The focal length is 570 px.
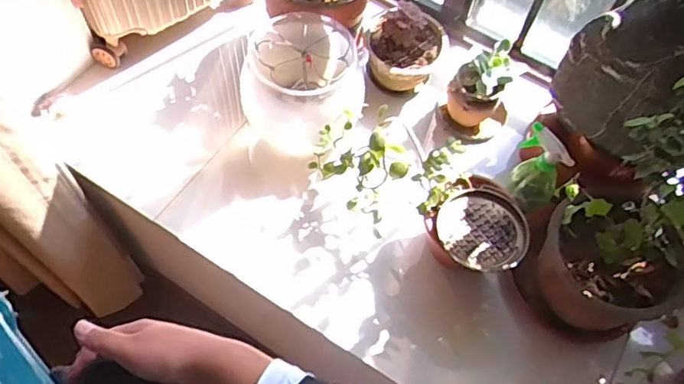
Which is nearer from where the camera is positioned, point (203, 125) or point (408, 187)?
point (408, 187)

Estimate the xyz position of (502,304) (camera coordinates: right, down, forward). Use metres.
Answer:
(0.292, 0.205, 1.034)

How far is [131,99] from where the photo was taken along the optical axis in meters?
1.18

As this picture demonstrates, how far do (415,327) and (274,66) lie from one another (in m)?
0.51

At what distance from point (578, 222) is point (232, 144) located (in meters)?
0.67

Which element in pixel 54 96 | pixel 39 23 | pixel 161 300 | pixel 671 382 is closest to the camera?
pixel 671 382

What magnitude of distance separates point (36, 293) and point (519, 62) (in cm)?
133.1

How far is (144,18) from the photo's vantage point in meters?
1.15

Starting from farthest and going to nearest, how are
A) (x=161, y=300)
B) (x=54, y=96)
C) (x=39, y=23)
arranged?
(x=161, y=300)
(x=54, y=96)
(x=39, y=23)

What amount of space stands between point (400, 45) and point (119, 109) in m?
0.59

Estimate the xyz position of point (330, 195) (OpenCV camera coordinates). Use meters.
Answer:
(-0.022, 0.006, 1.054)

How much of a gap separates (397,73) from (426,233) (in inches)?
13.91

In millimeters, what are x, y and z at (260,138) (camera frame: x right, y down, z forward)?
(-164, -107, 1141)

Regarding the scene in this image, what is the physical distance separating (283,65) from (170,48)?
0.35 metres

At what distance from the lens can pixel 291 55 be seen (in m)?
1.03

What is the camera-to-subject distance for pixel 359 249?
3.492ft

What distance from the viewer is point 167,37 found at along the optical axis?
1227 mm

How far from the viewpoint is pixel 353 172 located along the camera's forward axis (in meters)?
1.00

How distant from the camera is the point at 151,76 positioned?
3.952 feet

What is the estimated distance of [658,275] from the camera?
892 mm

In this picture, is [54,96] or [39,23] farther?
[54,96]

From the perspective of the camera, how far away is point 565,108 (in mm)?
1036

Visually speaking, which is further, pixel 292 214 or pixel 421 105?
pixel 421 105
